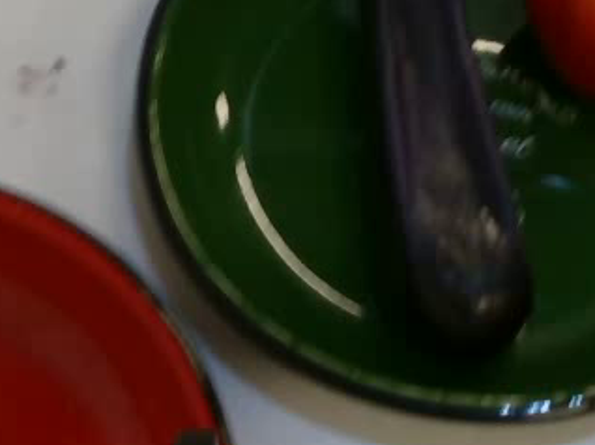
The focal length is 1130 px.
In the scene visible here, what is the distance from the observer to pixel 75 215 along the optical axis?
0.394 meters

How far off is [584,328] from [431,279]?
61 mm

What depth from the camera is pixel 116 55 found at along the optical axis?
424 mm

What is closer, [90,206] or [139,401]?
[139,401]

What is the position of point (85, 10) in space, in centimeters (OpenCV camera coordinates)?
(-8.1, -8.1, 43.3)

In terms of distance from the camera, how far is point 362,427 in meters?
0.359

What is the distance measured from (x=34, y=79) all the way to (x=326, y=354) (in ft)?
0.537

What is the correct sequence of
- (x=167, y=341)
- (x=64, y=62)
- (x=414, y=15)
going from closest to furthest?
(x=167, y=341), (x=414, y=15), (x=64, y=62)

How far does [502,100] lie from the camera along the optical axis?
16.17 inches

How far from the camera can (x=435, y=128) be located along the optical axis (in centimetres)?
35.2

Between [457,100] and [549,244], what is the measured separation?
0.064m

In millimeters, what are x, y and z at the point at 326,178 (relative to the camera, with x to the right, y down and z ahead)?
(10, -15, 397)

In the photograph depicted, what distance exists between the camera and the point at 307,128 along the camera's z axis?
0.406 m

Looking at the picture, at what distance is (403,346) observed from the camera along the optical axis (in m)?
0.354

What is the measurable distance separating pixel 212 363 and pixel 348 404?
0.153 ft

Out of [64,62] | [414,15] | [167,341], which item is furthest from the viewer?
[64,62]

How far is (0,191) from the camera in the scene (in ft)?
1.189

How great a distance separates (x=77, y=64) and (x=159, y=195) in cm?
8.8

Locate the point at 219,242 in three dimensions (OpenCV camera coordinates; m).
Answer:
(-0.025, 0.006, 0.365)

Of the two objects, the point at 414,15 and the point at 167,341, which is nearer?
the point at 167,341

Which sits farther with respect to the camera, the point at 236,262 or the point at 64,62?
the point at 64,62

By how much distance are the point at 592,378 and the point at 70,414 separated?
0.160 metres

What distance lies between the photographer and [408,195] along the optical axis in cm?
34.7
